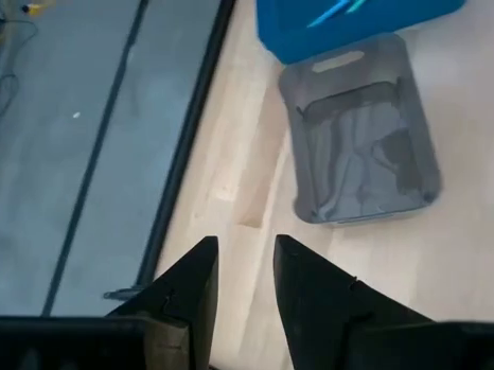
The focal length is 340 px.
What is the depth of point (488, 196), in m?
0.35
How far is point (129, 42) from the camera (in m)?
2.11
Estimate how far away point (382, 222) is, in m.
0.40
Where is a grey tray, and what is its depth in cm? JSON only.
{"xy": [367, 170], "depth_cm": 41.9}
